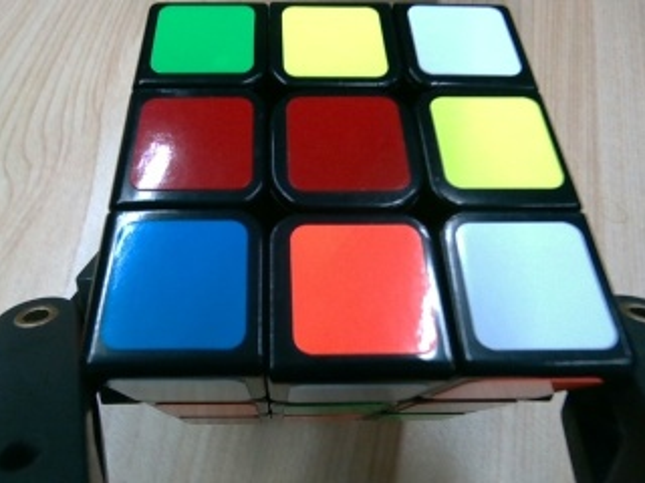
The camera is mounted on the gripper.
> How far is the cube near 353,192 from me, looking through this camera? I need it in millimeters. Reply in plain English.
Close to 67 millimeters.
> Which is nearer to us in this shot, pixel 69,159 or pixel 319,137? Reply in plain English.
It looks like pixel 319,137 is nearer.
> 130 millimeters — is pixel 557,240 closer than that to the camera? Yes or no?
Yes.
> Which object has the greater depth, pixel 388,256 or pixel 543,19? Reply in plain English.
Looks like pixel 543,19.
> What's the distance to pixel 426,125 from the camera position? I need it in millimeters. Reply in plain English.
Pixel 426,125 sits about 73 millimeters away.
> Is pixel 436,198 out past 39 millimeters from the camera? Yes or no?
Yes.
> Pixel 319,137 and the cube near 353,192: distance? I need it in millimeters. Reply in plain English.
Estimated: 11 millimeters.
